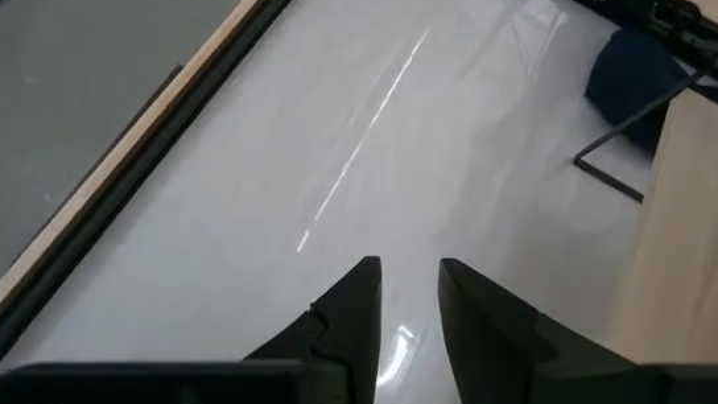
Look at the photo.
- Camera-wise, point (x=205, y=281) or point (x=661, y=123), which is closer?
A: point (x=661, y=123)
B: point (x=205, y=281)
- B: point (x=205, y=281)
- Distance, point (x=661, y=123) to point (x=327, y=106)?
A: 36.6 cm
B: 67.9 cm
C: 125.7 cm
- A: 36.6 cm
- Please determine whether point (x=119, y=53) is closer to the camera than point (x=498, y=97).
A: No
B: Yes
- A: No
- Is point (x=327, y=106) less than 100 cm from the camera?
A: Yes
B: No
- A: Yes
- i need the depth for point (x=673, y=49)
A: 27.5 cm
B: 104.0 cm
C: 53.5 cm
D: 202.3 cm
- C: 53.5 cm
